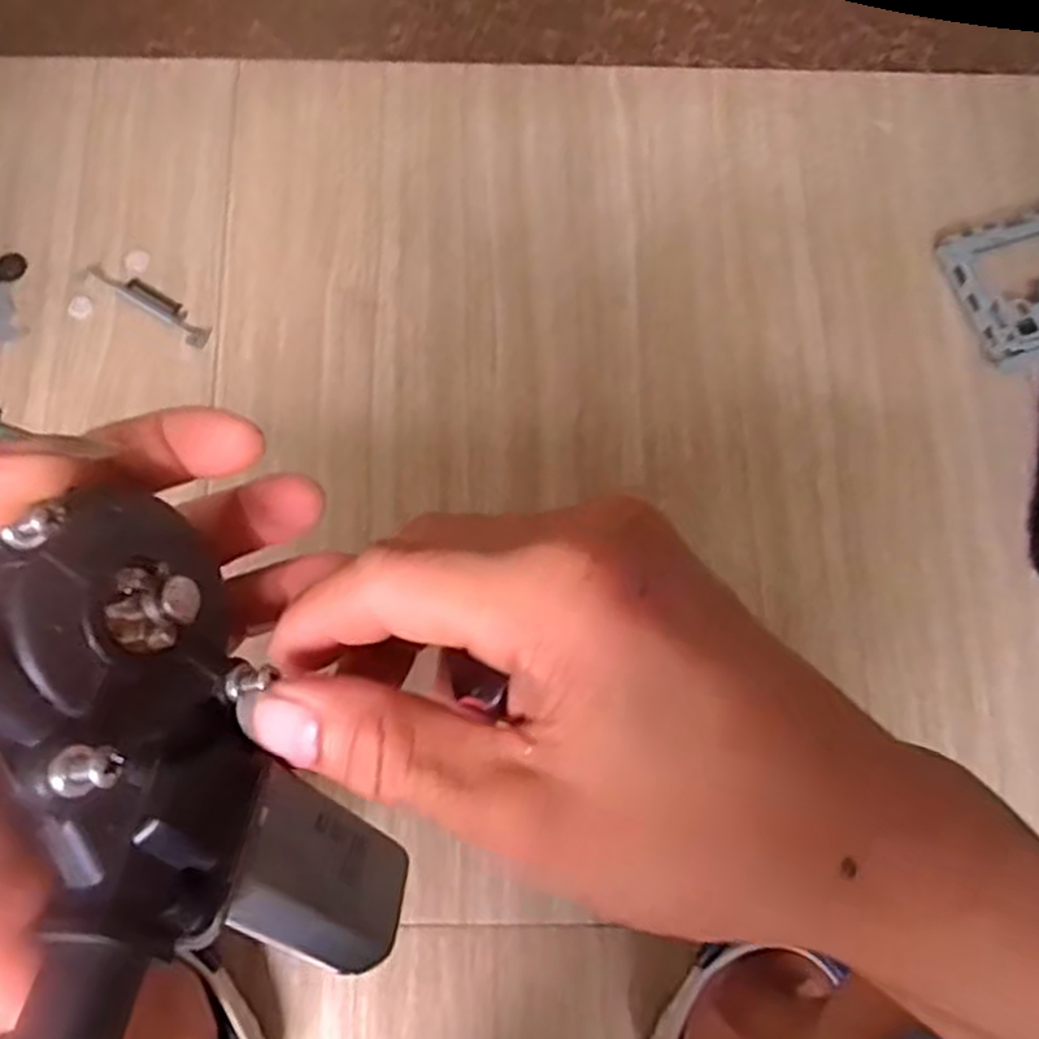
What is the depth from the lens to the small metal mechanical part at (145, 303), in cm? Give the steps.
Edges: (93, 265), (205, 344)
Real size across the view ≈ 12.3 cm
Size in the image = √((205 − 93)² + (344 − 265)²) = 137 px
Focal length ≈ 870 px
Depth = focal length × real size / size in the image = 870 × 12.3 / 137 = 78.1 cm
